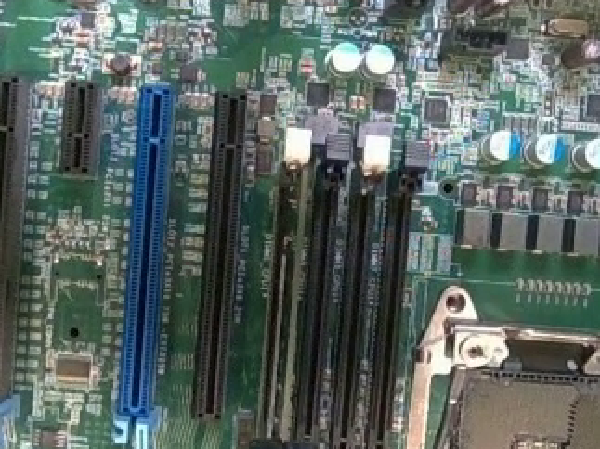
**Question:** How far does the camera sit from the surface at (346, 39)?
**Answer:** 209 millimeters.

**Question:** Less than 500 millimeters between the lens and the motherboard at (77, 346)? (Y/N)
**Answer:** Y.

**Question:** What's the z-distance of the surface at (218, 256) from the camera?
**Answer:** 202 millimeters.

**Question:** How far is the surface at (223, 275) from where the picture was taken?
**Answer:** 201 millimeters.

